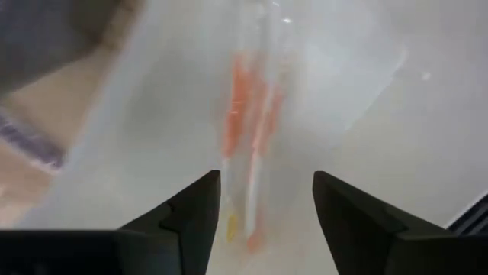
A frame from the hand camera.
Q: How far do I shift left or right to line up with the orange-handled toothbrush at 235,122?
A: left: 16 mm
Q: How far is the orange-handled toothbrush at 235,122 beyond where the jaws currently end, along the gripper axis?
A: approx. 53 mm
